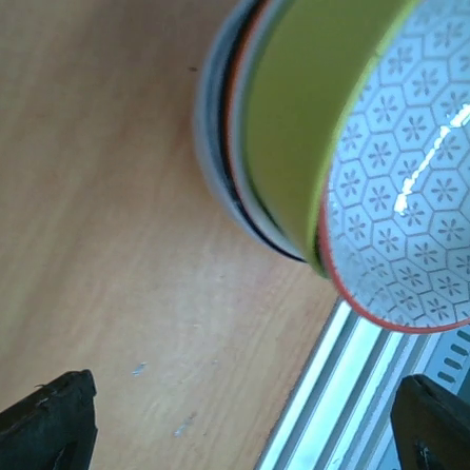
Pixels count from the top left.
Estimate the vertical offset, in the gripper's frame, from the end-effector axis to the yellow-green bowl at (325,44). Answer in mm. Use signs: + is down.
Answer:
-73
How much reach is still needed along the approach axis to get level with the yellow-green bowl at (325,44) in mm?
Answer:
42
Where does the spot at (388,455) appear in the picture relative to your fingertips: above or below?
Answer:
below
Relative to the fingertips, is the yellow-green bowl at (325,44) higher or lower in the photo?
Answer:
higher
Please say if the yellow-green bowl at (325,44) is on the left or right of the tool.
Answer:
right
